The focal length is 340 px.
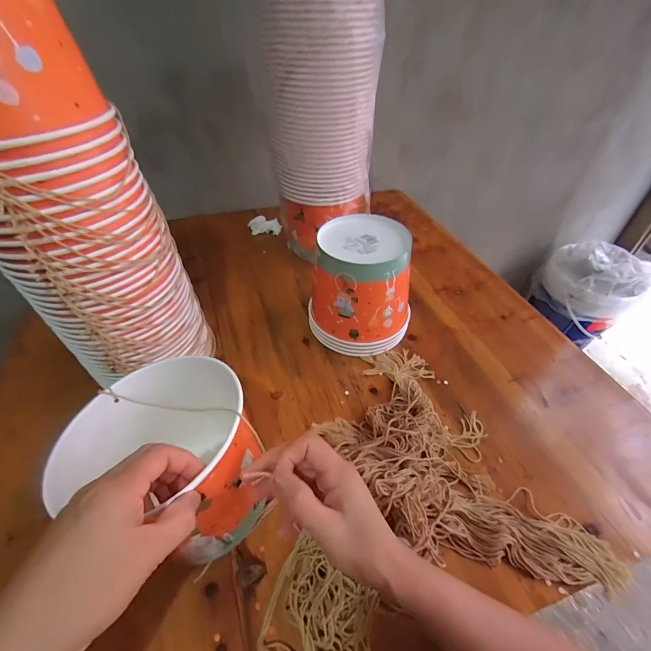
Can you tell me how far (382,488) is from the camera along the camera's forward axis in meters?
0.343

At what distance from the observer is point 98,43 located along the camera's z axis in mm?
573

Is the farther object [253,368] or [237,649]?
[253,368]

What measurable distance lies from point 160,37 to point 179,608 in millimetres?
859

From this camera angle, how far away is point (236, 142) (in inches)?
29.46

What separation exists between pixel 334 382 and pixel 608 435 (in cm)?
38.0

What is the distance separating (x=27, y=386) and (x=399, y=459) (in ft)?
1.668

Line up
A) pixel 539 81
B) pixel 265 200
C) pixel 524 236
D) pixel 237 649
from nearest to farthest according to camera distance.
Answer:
pixel 237 649 < pixel 265 200 < pixel 539 81 < pixel 524 236

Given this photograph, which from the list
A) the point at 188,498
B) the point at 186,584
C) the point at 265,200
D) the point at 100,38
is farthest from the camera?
the point at 265,200

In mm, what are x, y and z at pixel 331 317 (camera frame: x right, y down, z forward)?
(9, -12, 493)

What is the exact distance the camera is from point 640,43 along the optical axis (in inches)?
33.96

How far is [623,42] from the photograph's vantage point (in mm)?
873

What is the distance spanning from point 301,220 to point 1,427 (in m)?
0.528

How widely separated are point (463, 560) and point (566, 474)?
0.532 feet

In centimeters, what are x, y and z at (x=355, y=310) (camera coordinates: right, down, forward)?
(4.2, -2.1, 46.8)

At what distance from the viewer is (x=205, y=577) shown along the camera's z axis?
33.3 centimetres

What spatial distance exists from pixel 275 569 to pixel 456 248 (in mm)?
634

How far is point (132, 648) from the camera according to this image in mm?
294

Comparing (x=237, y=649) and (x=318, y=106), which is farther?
(x=318, y=106)

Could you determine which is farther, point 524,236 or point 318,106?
point 524,236

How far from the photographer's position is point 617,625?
0.813 metres

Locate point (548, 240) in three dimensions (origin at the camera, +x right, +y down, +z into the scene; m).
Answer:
(0.811, -0.309, 1.229)

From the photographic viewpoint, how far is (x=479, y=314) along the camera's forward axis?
575 mm
